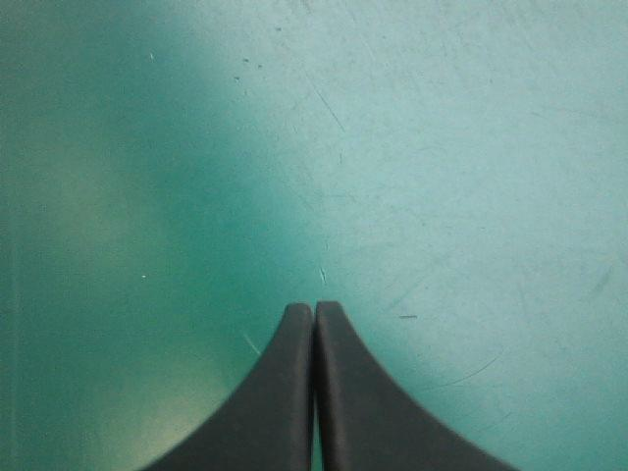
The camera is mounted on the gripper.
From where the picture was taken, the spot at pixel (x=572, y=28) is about 28.3 centimeters away.
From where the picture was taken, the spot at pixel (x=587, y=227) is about 25.3 centimeters away.
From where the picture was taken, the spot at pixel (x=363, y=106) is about 28.9 centimeters away.
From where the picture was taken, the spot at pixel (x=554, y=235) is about 25.5 centimeters away.
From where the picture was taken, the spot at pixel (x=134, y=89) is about 31.3 centimeters away.
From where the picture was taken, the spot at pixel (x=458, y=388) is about 24.1 centimeters away.
